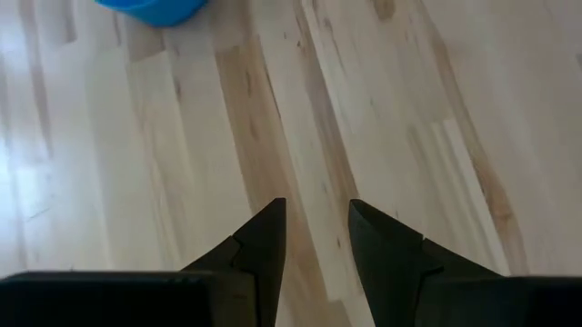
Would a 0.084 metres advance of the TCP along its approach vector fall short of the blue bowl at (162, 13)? Yes
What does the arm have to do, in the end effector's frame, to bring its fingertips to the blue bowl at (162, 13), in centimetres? 12.3 centimetres left; 9.4 centimetres up; 18.2 centimetres forward
